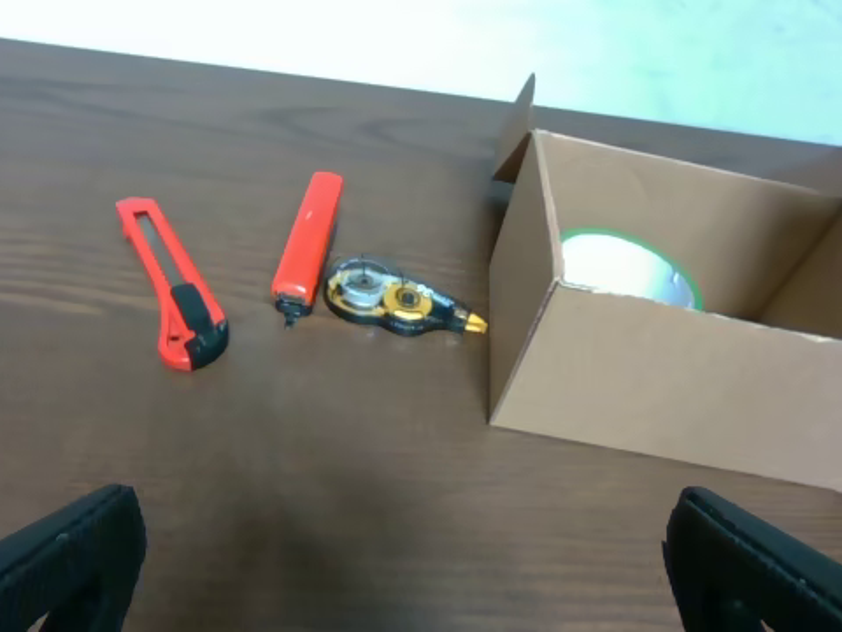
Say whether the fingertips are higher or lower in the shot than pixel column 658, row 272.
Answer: lower
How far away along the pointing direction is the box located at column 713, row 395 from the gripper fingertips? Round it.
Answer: roughly 6 inches
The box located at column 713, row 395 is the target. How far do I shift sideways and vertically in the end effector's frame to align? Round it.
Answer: 6 inches to the right, 3 inches down
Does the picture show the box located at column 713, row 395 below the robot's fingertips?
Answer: no
